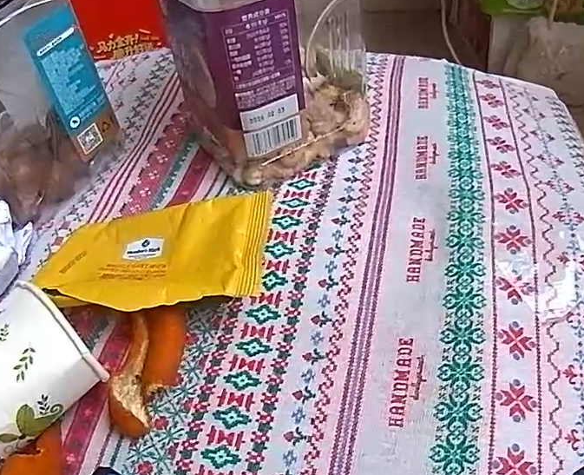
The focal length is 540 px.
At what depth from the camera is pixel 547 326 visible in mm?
216

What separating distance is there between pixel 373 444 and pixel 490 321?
75 mm

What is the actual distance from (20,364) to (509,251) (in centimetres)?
22.4

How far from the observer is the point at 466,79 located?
36.9cm

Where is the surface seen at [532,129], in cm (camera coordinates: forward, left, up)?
(32.6, -15.6, 7.6)

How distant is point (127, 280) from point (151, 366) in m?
0.043

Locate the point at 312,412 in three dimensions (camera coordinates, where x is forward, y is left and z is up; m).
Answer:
(0.210, -0.008, -0.071)

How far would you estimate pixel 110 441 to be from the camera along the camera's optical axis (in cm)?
21.2

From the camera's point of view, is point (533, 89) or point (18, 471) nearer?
point (18, 471)

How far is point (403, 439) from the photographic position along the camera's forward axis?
19.3 cm

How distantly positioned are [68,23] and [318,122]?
16.2 centimetres

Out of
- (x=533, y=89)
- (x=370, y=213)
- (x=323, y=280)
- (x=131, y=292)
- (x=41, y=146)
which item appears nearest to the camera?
(x=131, y=292)

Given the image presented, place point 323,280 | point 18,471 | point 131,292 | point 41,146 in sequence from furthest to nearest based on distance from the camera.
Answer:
point 41,146 > point 323,280 > point 131,292 > point 18,471

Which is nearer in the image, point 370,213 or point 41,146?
point 370,213

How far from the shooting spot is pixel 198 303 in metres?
0.260

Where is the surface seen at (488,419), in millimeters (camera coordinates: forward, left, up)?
(189, -76, -70)

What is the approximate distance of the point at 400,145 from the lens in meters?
0.319

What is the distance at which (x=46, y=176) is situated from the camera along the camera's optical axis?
31.4cm

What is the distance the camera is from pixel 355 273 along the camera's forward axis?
253 millimetres

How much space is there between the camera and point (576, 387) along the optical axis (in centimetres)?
19.6

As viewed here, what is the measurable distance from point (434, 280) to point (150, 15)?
0.713 metres

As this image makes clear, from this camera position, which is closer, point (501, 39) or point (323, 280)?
point (323, 280)

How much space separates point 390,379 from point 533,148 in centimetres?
18.6
